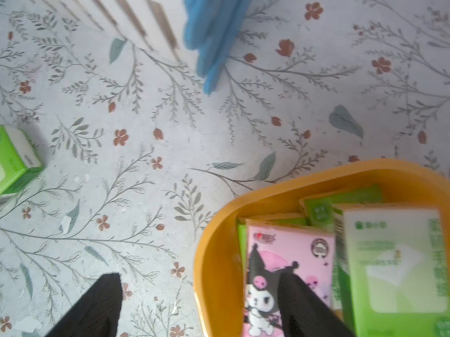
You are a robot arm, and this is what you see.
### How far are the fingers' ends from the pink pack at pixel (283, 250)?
7.6 cm.

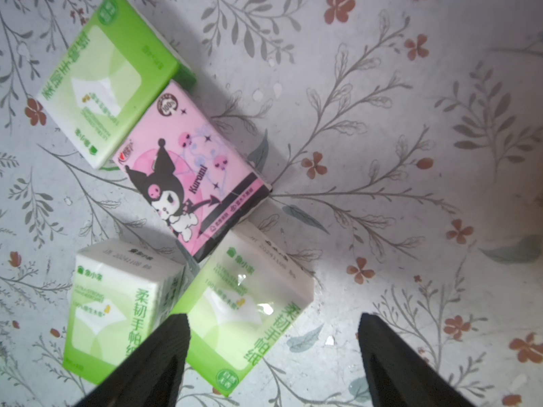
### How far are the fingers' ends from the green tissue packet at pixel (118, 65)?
14.1 cm.

